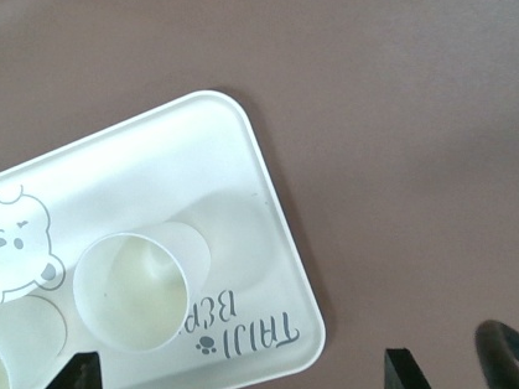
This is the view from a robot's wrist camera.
Vertical direction in the photo, the cup to the tray @ (185, 161): up.
Side of the tray @ (185, 161) the gripper is on (as seen in the image): right
In the image, the sideways direction away from the cup for the gripper is right.
